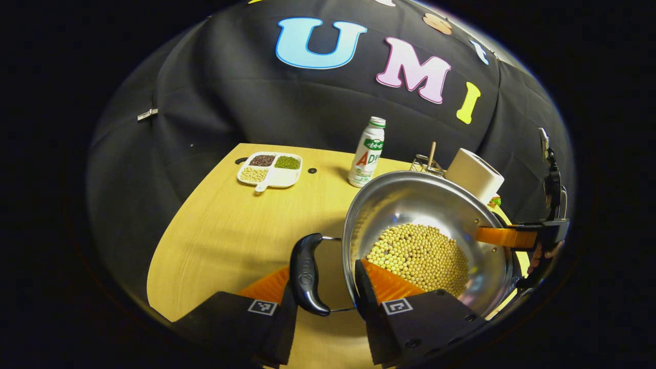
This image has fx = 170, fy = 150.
The white divided dish at x=269, y=170 or the spot at x=297, y=93, farther from camera?
1) the spot at x=297, y=93 2) the white divided dish at x=269, y=170
1
Need depth of the steel pot at x=410, y=216 from the camera.
1) 9 inches 2) 17 inches 3) 31 inches 4) 5 inches
1
Guess how far the spot at x=410, y=97 is from the lens.
1) 21 inches 2) 10 inches
1
which one closer to camera, the spot at x=389, y=300 or the black side handle at x=306, y=274?
1) the spot at x=389, y=300 2) the black side handle at x=306, y=274
1
How far are the steel pot at x=410, y=216 and the white divided dish at x=269, y=170 from each other?
1) 4 inches 2) 13 inches 3) 3 inches 4) 8 inches
2
Can you tell if the spot at x=423, y=270 is closer to the camera than the spot at x=418, y=117?
1) Yes 2) No
1
How far is the spot at x=418, y=106 from where the picture was taken?
1) 37 inches 2) 22 inches
2
